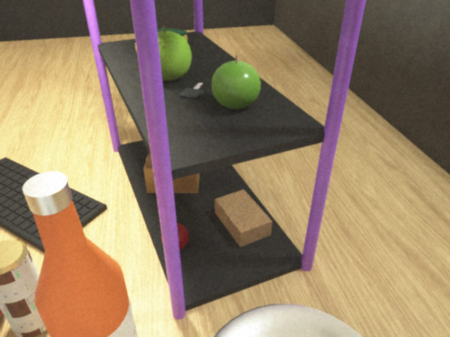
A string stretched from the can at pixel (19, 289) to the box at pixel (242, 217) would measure 326 millimeters.
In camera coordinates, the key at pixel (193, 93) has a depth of 535 millimeters.
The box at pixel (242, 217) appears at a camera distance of 619 millimeters.
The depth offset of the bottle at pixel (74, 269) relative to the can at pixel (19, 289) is -142 millimeters.
